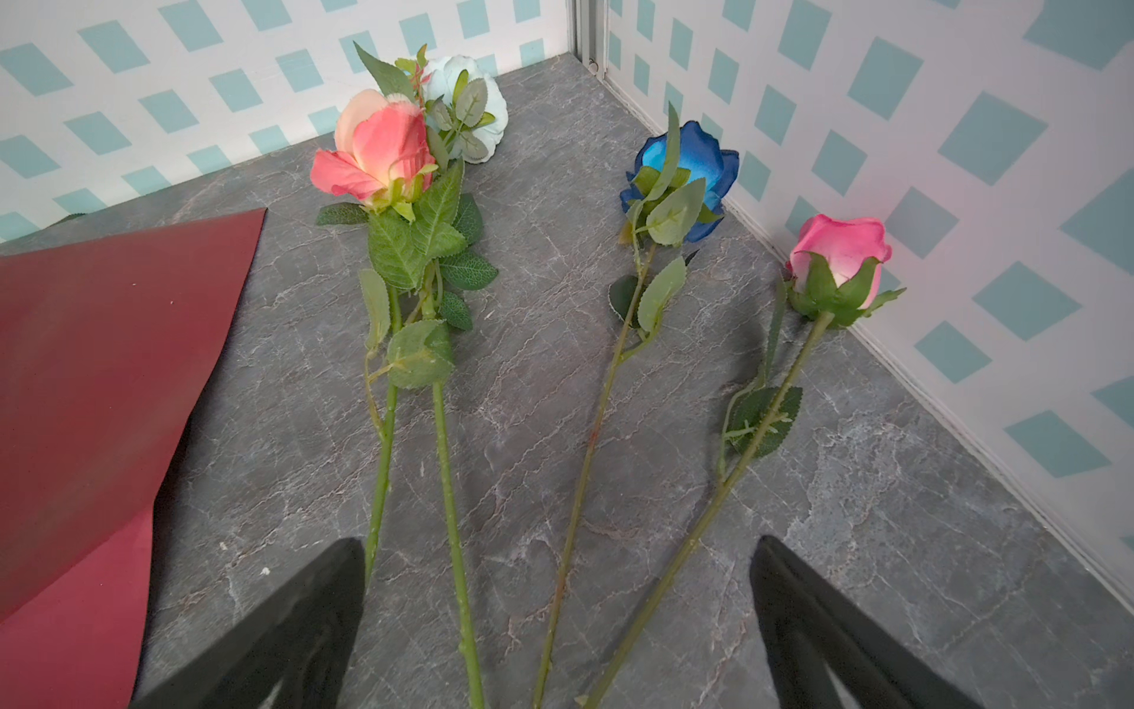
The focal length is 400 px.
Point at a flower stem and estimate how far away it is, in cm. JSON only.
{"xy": [824, 318], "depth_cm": 22.9}
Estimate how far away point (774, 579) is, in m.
0.086
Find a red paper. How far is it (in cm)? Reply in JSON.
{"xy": [116, 308], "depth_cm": 29.3}
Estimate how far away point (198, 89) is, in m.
0.367
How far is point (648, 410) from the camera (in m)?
0.229
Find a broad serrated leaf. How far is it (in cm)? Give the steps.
Location: (419, 353)
Edge pixels: (386, 361), (450, 347)
Size in pixels = √((450 - 386)² + (361 - 347)²) = 66 px
Physical size ≈ 3.5 cm
Depth = focal length × physical size / size in pixels = 400 × 3.5 / 66 = 21.2 cm
